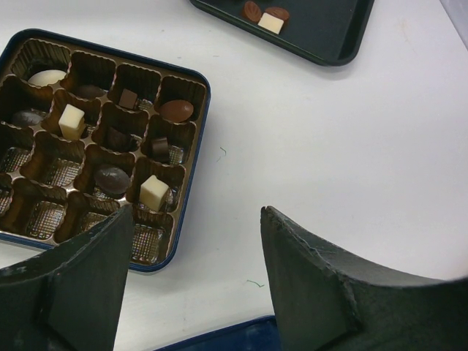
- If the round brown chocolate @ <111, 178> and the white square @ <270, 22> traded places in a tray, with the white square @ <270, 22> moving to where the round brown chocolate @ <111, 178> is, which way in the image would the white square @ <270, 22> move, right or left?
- Left.
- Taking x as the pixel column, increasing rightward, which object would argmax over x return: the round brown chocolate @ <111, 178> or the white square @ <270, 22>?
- The white square.
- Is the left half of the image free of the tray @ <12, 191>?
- No.
